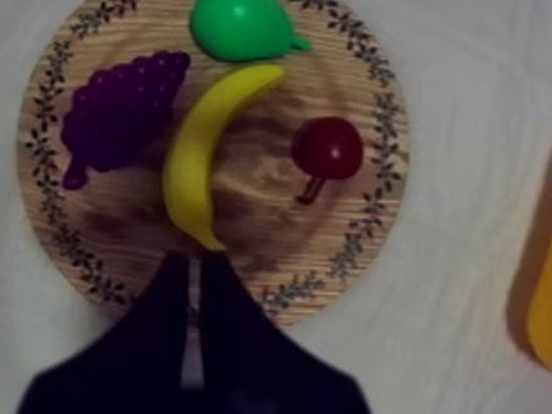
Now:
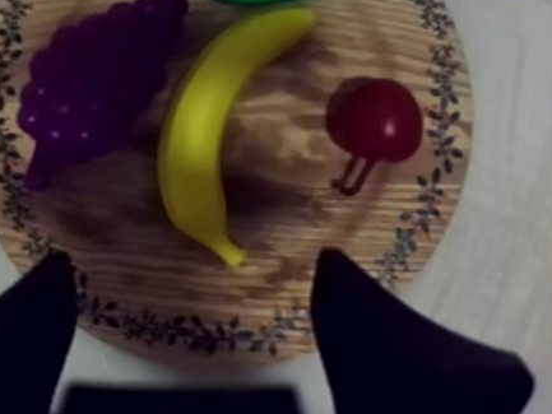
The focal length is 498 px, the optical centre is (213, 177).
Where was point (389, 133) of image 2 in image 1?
[335, 156]
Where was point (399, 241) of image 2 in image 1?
[348, 243]
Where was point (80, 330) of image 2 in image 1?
[93, 305]
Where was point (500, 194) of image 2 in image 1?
[437, 211]
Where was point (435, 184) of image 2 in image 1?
[377, 199]
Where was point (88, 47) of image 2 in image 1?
[116, 86]
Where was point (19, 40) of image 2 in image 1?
[62, 80]
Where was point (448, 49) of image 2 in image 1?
[389, 95]
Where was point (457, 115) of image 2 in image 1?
[396, 146]
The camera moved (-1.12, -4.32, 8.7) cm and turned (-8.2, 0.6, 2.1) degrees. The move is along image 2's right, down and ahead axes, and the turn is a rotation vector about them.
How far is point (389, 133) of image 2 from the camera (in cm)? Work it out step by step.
Same point in image 1: (335, 156)
Lens distortion: too large to triangulate
Depth by eye ≈ 24.0 cm
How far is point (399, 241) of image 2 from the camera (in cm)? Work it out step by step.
Same point in image 1: (348, 243)
Lens distortion: too large to triangulate
Depth by eye ≈ 27.8 cm
